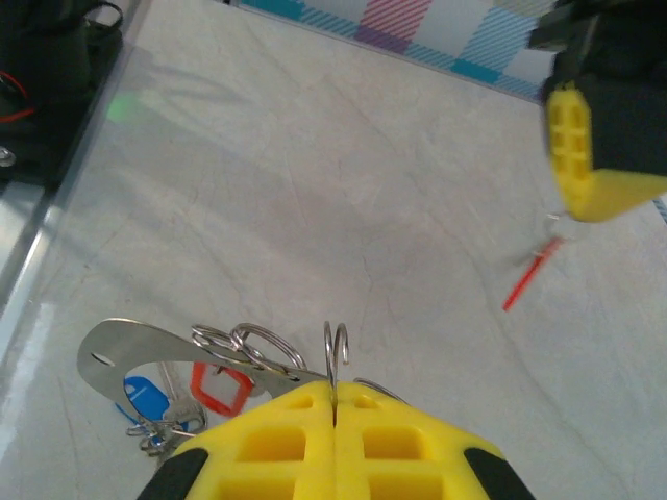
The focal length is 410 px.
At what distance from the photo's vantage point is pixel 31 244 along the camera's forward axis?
0.267 meters

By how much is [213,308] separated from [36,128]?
0.632 feet

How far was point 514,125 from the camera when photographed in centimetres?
57.5

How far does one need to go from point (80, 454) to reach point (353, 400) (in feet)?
0.684

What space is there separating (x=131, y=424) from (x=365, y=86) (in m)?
0.432

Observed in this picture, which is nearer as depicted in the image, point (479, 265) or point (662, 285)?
point (479, 265)

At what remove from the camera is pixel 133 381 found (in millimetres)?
234

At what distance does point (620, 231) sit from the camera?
0.518m

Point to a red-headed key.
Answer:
(219,389)

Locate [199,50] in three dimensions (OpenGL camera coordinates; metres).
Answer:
(-0.137, 0.214, -0.432)

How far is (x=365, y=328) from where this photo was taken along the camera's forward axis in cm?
31.7

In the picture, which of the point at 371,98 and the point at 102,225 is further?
the point at 371,98

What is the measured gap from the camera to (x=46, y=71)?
0.957ft

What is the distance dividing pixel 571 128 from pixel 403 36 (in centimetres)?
53.5

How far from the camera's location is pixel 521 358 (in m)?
0.352

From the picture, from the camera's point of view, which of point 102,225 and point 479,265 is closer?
point 102,225

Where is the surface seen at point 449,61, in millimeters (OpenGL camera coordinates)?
(200, 313, -671)

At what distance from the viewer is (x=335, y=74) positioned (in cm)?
49.2
